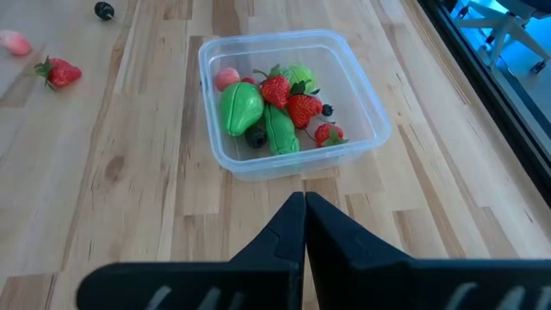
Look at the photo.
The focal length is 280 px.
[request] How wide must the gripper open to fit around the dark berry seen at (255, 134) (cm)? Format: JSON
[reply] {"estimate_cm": 2.5}
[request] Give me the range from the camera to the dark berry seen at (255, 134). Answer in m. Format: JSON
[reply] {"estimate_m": 0.315}
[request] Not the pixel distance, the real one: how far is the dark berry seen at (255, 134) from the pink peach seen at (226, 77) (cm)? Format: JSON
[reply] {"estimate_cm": 7.5}
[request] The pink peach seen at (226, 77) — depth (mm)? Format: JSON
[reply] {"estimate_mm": 322}
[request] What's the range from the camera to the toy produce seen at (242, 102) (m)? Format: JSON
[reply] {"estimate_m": 0.302}
